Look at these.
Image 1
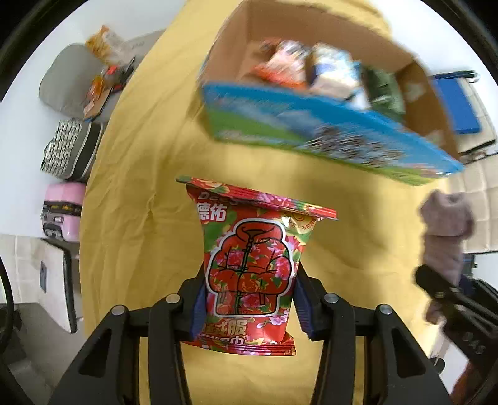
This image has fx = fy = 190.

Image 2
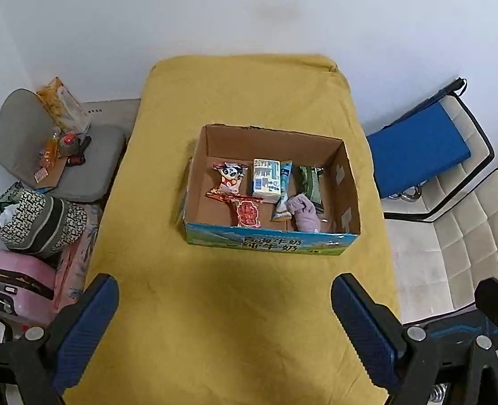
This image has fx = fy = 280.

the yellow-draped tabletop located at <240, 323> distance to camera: 48.4 centimetres
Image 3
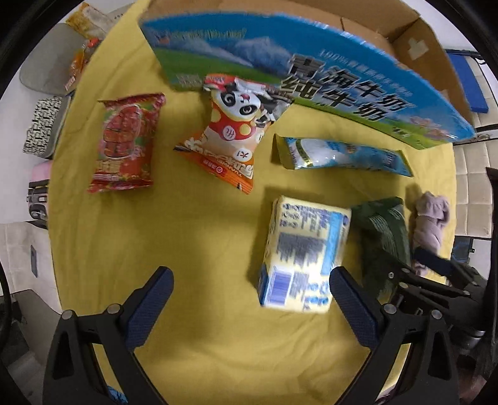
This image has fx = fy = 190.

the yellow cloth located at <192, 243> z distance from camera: 15.1 centimetres
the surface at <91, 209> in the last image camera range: 14.7 centimetres
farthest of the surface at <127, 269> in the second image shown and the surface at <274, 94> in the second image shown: the surface at <274, 94> in the second image shown
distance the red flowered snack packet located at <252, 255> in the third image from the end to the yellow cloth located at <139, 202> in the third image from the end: 18.9 centimetres
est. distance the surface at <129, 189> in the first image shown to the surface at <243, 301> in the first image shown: 21.5 centimetres
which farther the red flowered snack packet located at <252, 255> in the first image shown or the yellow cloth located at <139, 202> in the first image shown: the yellow cloth
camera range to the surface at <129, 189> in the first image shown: 21.8 centimetres
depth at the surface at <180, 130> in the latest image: 15.4 centimetres
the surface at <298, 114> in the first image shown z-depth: 14.3 centimetres
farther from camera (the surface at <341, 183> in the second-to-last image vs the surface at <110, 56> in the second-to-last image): the surface at <110, 56> in the second-to-last image
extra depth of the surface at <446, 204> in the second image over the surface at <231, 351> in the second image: 48.3 centimetres
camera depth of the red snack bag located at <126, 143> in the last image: 13.8 centimetres
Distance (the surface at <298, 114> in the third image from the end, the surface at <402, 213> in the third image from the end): 22.5 centimetres
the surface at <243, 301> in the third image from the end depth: 9.3 centimetres
